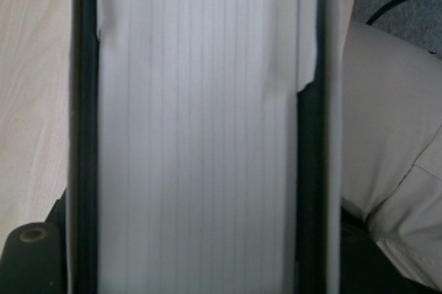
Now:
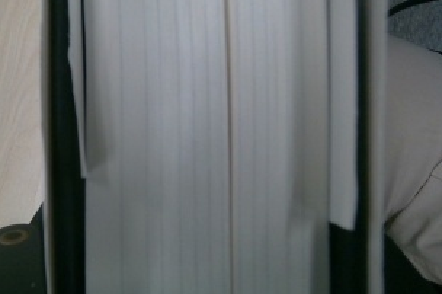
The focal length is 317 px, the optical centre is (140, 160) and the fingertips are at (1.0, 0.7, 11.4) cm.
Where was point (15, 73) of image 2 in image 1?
[15, 48]
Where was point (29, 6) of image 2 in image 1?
out of view
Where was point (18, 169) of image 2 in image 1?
[15, 141]
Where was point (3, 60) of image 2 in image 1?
[4, 35]
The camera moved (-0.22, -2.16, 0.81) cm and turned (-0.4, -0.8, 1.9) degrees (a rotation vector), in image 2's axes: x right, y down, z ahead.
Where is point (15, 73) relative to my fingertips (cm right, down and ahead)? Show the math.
Match in image 1: (15, 48)
Lens distortion: small
With the camera's turn undone = (15, 48) rotated by (0.4, 0.8, -1.9) degrees = (16, 50)
Shift in y = 50 - 73 = -23 px
Pixels from centre = 50 - 160 = -110 px
Depth = (focal length * move down - pixels from centre * move ahead) / shift = (317 * (-2.16) - (-110) * 0.81) / (-23) = (-684.72 - (-89.1)) / (-23) = -595.62 / (-23) = 25.9 cm
Right of the camera = (x - centre x) * depth / focal length = (15 - 140) * 25.9 / 317 = -10.2 cm
Down from the camera = (y - centre y) * depth / focal length = (73 - 160) * 25.9 / 317 = -7.1 cm
Offset = (right, down, depth) - fingertips = (-10.2, -7.1, 25.9) - (1.0, 0.7, 11.4) = (-11.2, -7.8, 14.5) cm
If I closed now, would that point be between the fingertips? no
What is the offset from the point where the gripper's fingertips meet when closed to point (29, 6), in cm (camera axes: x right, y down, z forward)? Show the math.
Match in image 1: out of view, so can't triangulate
Estimated depth: about 25.9 cm
Right of the camera = (x - centre x) * depth / focal length = (29 - 140) * 25.9 / 317 = -9.1 cm
Down from the camera = (y - centre y) * depth / focal length = (6 - 160) * 25.9 / 317 = -12.6 cm
Offset = (right, down, depth) - fingertips = (-9.1, -12.6, 25.9) - (1.0, 0.7, 11.4) = (-10.1, -13.3, 14.5) cm
If I closed now, would that point be between the fingertips? no
